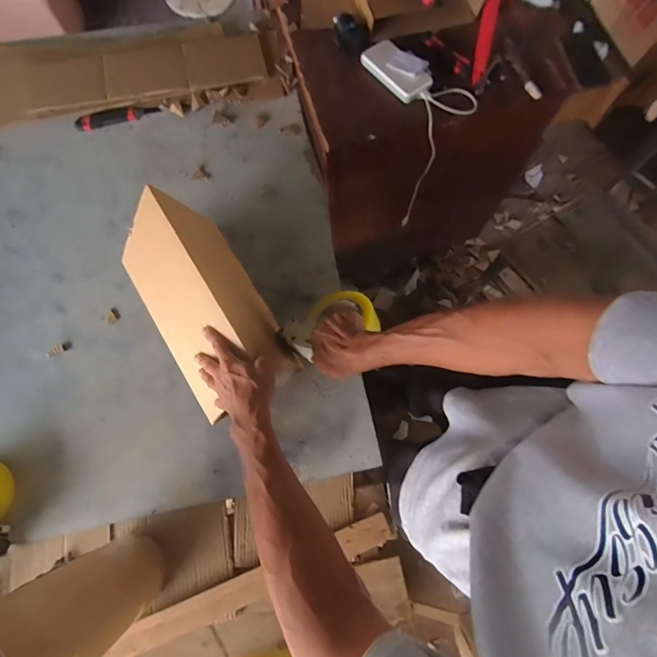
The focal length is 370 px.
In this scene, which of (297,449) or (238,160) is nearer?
(297,449)

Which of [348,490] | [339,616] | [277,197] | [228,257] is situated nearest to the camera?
[339,616]

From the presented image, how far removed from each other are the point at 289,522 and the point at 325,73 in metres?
0.95

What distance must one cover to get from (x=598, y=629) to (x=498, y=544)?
0.357 ft

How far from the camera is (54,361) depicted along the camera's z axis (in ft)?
2.37

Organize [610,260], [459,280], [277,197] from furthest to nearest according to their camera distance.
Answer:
[459,280] → [610,260] → [277,197]

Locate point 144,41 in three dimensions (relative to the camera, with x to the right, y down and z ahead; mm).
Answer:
(-460, -717, 931)

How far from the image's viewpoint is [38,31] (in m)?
1.74

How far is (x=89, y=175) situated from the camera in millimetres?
853

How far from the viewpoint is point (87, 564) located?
49.6cm

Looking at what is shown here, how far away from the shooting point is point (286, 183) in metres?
0.84

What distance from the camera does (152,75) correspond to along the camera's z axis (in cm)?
91.2

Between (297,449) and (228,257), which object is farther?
(228,257)

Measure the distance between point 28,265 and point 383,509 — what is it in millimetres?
860

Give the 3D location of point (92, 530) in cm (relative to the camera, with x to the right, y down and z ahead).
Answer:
(-40.4, 34.7, 63.8)

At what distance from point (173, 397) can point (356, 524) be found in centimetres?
39.9

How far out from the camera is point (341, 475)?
2.181 feet

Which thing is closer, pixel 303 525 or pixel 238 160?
pixel 303 525

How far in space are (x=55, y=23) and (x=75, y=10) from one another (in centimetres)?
18.9

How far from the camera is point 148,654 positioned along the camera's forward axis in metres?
0.59

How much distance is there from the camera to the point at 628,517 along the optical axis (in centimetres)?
20.5

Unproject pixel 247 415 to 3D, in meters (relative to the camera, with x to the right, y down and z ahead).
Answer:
(-0.103, 0.111, 0.472)

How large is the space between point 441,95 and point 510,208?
3.325 ft
